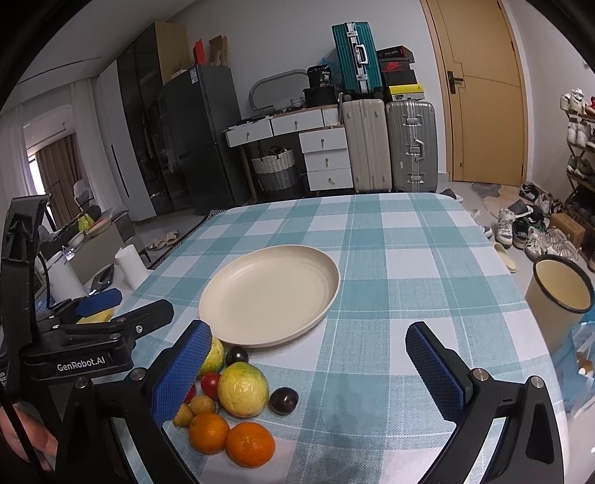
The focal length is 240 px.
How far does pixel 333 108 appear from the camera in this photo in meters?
1.525

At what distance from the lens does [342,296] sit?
11.67 inches

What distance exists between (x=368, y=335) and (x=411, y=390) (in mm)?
82

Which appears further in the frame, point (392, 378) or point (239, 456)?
point (392, 378)

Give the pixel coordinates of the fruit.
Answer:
[242,389]

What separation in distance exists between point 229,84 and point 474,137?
241.3cm

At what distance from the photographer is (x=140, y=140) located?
215.3 cm

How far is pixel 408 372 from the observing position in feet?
0.599

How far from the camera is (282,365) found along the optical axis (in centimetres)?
22.4

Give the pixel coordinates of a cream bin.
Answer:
(558, 291)

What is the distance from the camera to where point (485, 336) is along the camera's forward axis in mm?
182

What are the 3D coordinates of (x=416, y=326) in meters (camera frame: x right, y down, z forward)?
(0.055, 0.039, 0.095)

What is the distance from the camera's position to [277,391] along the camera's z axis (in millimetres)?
180

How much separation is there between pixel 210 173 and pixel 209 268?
6.026 ft

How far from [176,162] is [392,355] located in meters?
2.625

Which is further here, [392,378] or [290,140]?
[290,140]

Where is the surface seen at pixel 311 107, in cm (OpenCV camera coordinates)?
(9.4, -100.2, 155.4)

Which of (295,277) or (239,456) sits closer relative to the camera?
(239,456)

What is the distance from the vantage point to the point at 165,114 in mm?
1930
